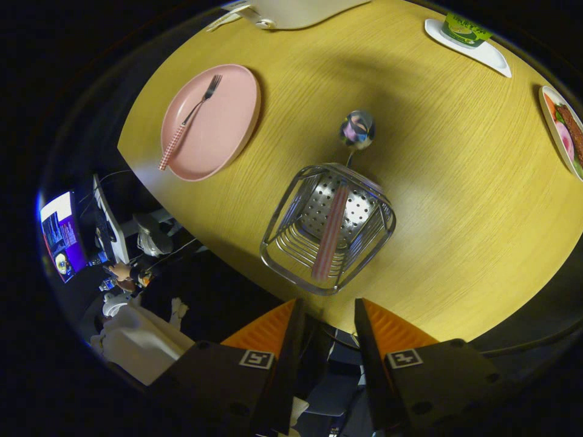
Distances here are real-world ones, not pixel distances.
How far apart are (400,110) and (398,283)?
0.823 ft

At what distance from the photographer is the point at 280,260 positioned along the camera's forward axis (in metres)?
0.29

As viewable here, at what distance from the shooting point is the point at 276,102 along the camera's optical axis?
0.698 feet

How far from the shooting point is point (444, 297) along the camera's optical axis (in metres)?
0.20

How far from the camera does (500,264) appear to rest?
6.02 inches

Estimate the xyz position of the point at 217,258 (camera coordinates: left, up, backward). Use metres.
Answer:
(0.153, -0.089, -0.379)

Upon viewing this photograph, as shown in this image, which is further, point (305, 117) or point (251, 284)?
point (251, 284)

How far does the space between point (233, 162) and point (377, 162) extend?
0.19 m

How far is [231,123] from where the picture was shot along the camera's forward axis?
24.0 centimetres

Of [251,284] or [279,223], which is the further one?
[251,284]

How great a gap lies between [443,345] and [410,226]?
17.5 cm

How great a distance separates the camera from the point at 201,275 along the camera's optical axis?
1.091ft

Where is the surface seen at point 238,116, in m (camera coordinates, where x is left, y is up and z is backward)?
(0.080, 0.156, -0.232)

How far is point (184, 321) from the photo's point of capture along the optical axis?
236mm

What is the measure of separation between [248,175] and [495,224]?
33.6cm

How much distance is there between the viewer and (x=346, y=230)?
0.23 meters
